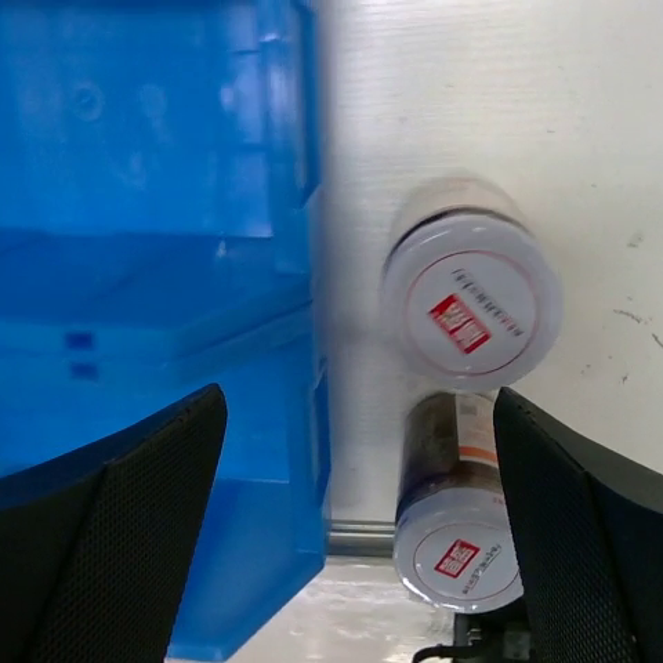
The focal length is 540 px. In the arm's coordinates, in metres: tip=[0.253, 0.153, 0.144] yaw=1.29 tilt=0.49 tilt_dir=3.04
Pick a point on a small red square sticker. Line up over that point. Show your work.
Small red square sticker: at (453, 316)
Where the gripper would land: (394, 267)
Gap right in the image ≈ 0.027 m
Gap up in the image ≈ 0.011 m (measured in the arm's xy plane; from this camera angle, the point appears below the landing spot)
Image right, in the arm's axes = (cos(yaw), sin(yaw)) = (cos(1.29), sin(1.29)) = (0.277, 0.961)
Image up, in the arm's axes = (-sin(yaw), cos(yaw)) = (-0.961, 0.277)
Move = gap right × image right + gap up × image up = 0.027 × (0.277, 0.961) + 0.011 × (-0.961, 0.277) = (-0.003, 0.029) m
New position = tip + move = (0.253, 0.153) + (-0.003, 0.029) = (0.250, 0.182) m
Length of the move = √((-0.003)² + 0.029²) = 0.029 m
Lined up to begin with (within 0.02 m)? 0.029 ≥ 0.02, so no
